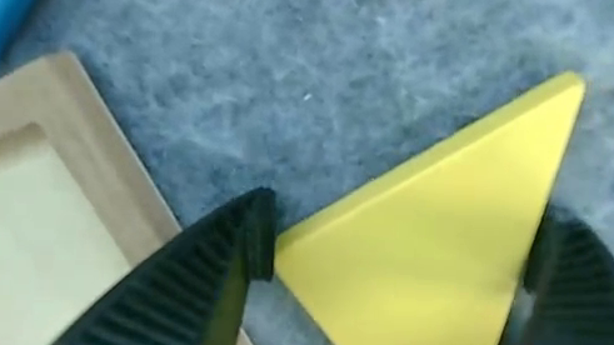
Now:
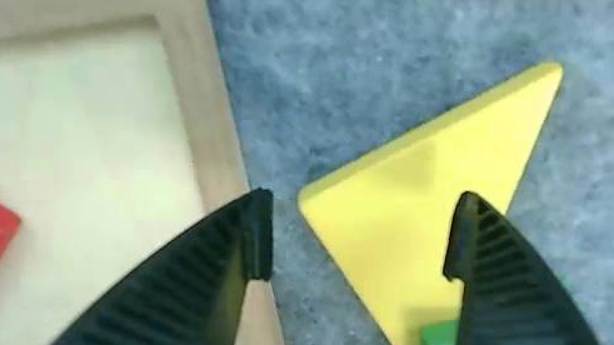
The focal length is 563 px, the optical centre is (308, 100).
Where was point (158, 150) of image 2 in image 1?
[104, 262]
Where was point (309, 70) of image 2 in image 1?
[234, 131]
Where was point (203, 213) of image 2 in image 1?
hidden
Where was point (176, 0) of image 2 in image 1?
[56, 100]
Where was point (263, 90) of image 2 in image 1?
[193, 167]
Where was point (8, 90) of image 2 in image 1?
out of view
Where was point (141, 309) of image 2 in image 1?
on the gripper
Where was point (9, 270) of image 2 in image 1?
out of view
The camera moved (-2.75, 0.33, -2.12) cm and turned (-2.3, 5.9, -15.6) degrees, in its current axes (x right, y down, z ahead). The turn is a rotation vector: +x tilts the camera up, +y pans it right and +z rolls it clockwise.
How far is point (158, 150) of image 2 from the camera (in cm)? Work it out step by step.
Match in image 1: (104, 262)
Lens distortion: small
Without the rotation = (104, 262) rotated by (2.3, -5.9, 15.6) degrees = (3, 174)
Parallax in x = 3 − 158 = -155 px
Pixels from centre = 3 − 308 = -305 px
Depth = (focal length × move right − pixels from centre × move ahead) / parallax = (563 × (-2.75) − (-305) × (-2.12)) / (-155) = (-1548.25 − 646.6) / (-155) = -2194.85 / (-155) = 14.2 cm
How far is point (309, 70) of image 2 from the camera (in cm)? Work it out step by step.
Match in image 1: (234, 131)
Lens distortion: small
Without the rotation = (234, 131) rotated by (2.3, -5.9, 15.6) degrees = (172, 80)
Parallax in x = 172 − 309 = -137 px
Pixels from centre = 172 − 308 = -136 px
Depth = (focal length × move right − pixels from centre × move ahead) / parallax = (563 × (-2.75) − (-136) × (-2.12)) / (-137) = (-1548.25 − 288.32) / (-137) = -1836.57 / (-137) = 13.4 cm
